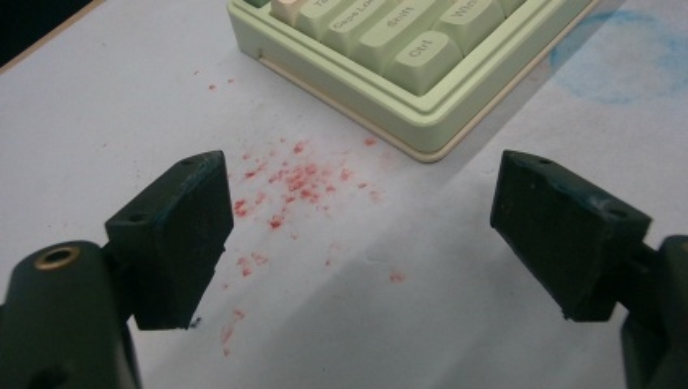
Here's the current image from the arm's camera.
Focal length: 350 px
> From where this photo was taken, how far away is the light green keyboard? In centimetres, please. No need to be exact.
12cm
